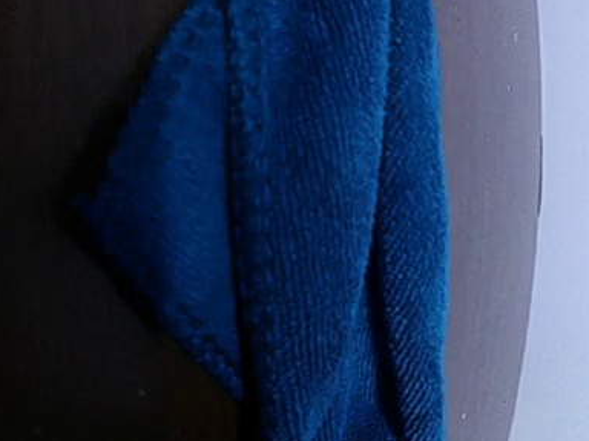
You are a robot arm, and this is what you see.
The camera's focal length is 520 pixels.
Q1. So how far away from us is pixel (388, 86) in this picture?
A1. ~9.5 cm

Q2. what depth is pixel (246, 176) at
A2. ~7.6 cm

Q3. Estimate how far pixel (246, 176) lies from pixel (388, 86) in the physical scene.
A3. ~3.7 cm

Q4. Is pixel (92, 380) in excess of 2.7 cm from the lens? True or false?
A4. true

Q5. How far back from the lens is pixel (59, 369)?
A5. ~5.9 cm

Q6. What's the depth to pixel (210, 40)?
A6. ~7.3 cm

